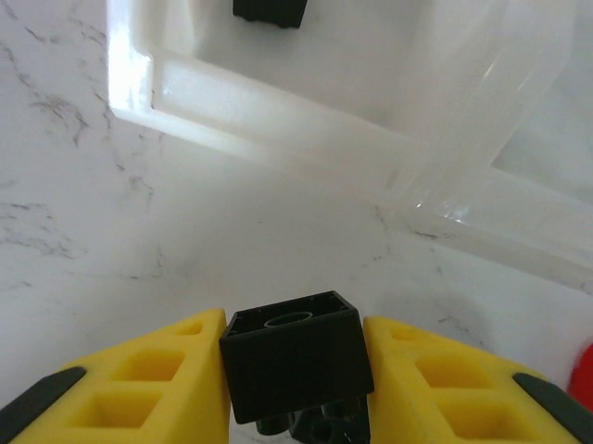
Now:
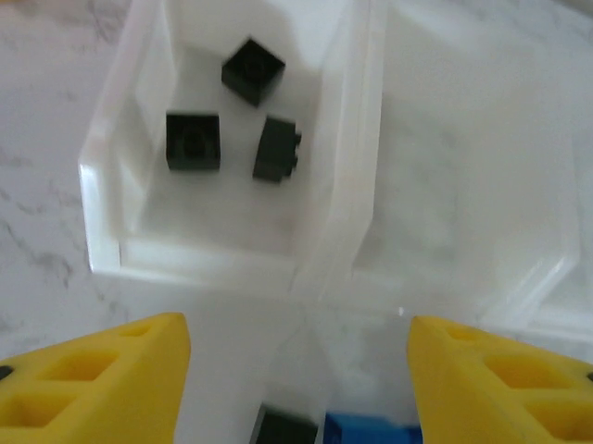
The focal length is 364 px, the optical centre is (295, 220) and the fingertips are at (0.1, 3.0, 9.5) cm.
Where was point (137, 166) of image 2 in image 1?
out of view
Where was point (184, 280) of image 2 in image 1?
[238, 146]
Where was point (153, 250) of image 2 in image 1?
[200, 84]
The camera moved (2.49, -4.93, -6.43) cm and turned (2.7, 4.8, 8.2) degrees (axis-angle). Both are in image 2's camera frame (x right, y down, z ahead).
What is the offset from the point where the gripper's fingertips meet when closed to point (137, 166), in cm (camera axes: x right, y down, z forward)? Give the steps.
Match in image 1: out of view, so can't triangulate
Estimated depth ≈ 20.2 cm
Right of the camera = (x - centre x) * depth / focal length = (137 - 295) * 20.2 / 364 = -8.8 cm
Down from the camera = (y - centre y) * depth / focal length = (166 - 220) * 20.2 / 364 = -3.0 cm
Offset = (right, down, depth) - fingertips = (-8.8, -3.0, 20.2) - (0.1, 3.0, 9.5) = (-8.9, -6.0, 10.7) cm
Between the fingers? no
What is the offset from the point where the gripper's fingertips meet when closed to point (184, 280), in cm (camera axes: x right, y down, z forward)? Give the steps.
Match in image 1: (238, 146)
Lens distortion: small
With the camera's turn undone = (238, 146) rotated by (-2.7, -4.8, -8.2) degrees = (198, 174)
Parallax in y = 174 - 280 = -106 px
Pixels from centre = 174 - 220 = -46 px
Depth = (focal length * move down - pixels from centre * move ahead) / parallax = (364 * (-4.93) - (-46) * (-6.43)) / (-106) = (-1794.52 - 295.78) / (-106) = -2090.3 / (-106) = 19.7 cm
Right of the camera = (x - centre x) * depth / focal length = (184 - 295) * 19.7 / 364 = -6.0 cm
Down from the camera = (y - centre y) * depth / focal length = (280 - 220) * 19.7 / 364 = 3.2 cm
Offset = (right, down, depth) - fingertips = (-6.0, 3.2, 19.7) - (0.1, 3.0, 9.5) = (-6.1, 0.2, 10.2) cm
Between the fingers? no
